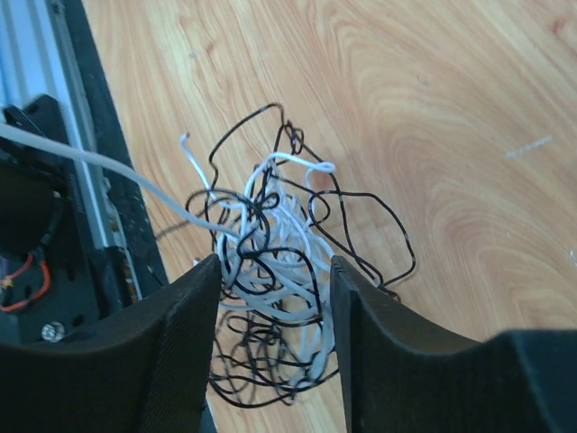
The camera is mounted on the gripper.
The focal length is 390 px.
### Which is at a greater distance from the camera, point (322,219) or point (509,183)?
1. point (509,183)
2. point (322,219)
2.

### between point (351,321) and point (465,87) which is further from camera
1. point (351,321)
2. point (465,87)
2.

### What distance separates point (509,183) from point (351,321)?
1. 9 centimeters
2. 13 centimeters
2.

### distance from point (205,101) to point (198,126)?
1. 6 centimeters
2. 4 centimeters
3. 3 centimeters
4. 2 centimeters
4.

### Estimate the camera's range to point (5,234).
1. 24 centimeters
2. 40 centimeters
1.

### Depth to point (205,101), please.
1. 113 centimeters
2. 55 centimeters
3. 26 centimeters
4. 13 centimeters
3.

